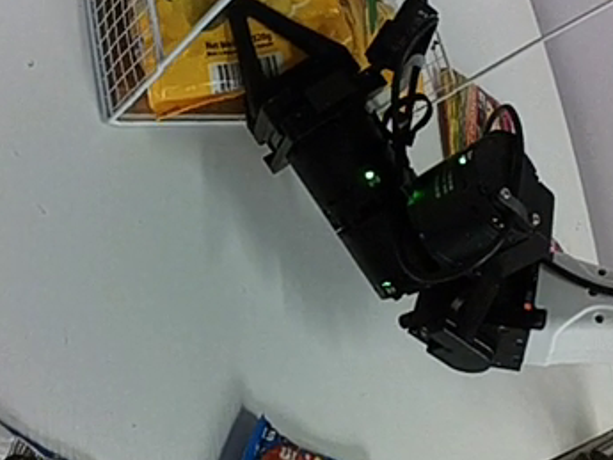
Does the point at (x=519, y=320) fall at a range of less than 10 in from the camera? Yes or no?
no

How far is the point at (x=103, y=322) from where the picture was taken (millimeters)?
About 348 mm.

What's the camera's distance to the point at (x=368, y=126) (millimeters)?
About 341 mm.

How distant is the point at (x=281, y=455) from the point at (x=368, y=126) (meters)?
They're about 0.216 m apart.

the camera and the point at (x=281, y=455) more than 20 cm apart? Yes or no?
yes

